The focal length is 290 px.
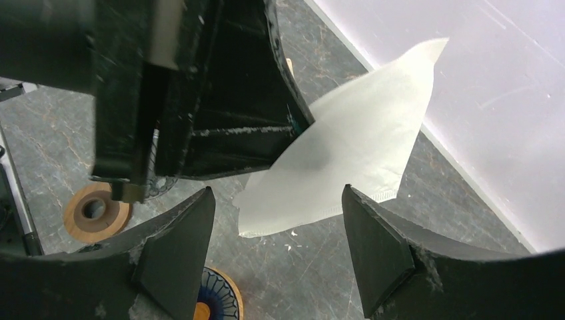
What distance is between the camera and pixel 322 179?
15.7 centimetres

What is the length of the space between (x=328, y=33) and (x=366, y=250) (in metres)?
0.686

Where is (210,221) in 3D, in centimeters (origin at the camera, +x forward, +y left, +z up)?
(13.9, 3.4, -2.9)

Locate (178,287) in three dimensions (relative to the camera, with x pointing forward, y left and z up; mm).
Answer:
(96, 34, -42)

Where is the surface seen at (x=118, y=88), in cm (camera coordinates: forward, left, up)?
(7.3, 4.1, 1.8)

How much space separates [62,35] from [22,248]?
1.724 feet

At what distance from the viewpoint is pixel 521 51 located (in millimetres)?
421

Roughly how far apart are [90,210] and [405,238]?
524mm

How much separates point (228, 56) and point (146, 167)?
0.151 feet

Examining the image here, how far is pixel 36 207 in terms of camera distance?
47.0 centimetres

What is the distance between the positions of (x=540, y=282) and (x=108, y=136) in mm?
97

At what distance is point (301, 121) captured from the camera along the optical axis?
0.425 ft

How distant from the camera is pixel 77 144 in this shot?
1.710 ft

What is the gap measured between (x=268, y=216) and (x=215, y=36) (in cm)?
11.2

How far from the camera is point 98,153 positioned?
0.274 feet

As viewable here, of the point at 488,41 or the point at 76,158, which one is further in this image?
the point at 76,158

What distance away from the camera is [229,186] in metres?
0.517

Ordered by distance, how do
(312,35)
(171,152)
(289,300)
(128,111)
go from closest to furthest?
(128,111) < (171,152) < (289,300) < (312,35)

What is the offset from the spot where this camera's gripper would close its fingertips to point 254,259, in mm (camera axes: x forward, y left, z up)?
(322, 41, -144)

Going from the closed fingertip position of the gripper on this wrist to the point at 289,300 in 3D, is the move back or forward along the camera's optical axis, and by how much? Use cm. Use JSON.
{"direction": "forward", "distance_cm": 30.2}

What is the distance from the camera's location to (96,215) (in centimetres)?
46.5

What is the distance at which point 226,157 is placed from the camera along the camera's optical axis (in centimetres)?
12.7

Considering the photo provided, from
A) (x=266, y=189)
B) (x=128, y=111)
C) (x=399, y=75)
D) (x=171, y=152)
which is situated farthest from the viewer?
(x=266, y=189)

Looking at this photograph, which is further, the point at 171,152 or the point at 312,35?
the point at 312,35

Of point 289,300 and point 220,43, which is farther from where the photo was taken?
point 289,300

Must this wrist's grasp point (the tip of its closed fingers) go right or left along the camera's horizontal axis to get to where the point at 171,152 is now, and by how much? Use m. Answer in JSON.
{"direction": "left", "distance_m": 0.038}

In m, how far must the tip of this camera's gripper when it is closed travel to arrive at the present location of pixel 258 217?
0.029
